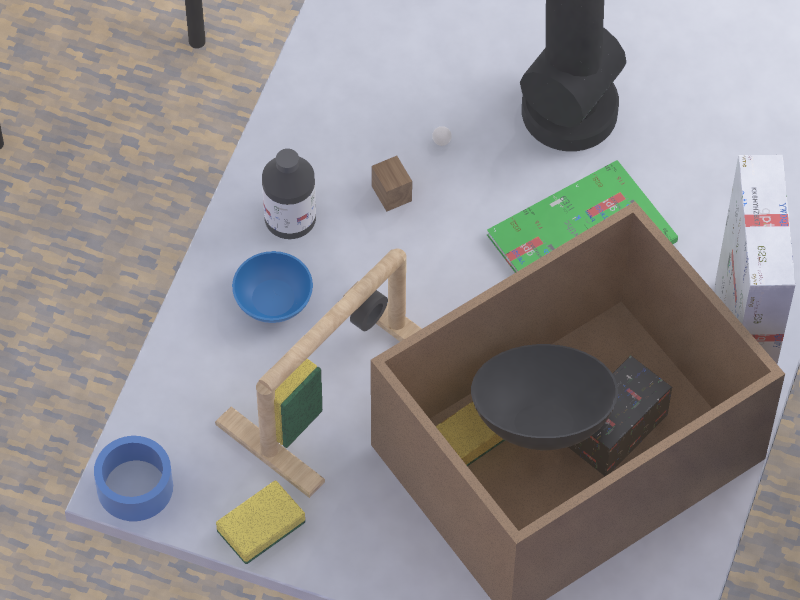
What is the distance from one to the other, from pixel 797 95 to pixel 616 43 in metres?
0.288

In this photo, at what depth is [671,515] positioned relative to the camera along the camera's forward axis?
3747 millimetres

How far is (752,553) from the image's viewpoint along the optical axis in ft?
14.753

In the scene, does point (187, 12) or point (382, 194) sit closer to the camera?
point (382, 194)

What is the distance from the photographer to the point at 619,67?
156.92 inches

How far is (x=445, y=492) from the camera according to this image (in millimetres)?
3634

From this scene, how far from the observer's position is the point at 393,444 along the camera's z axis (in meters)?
3.721

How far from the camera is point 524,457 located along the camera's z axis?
3798 millimetres

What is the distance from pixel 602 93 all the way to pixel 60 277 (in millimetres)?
1135

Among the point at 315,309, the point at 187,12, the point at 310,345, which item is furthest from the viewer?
the point at 187,12

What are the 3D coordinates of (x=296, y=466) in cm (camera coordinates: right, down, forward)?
(-13.0, 21.0, 378.0)

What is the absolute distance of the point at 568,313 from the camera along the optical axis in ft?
12.606

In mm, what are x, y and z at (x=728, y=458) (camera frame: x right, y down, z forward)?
(407, 196, 3717)

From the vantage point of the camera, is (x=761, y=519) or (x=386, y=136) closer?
(x=386, y=136)

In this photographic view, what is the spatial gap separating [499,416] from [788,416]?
3.299 ft

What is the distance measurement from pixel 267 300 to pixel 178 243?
2.892 ft

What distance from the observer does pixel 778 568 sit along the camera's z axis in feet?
14.712
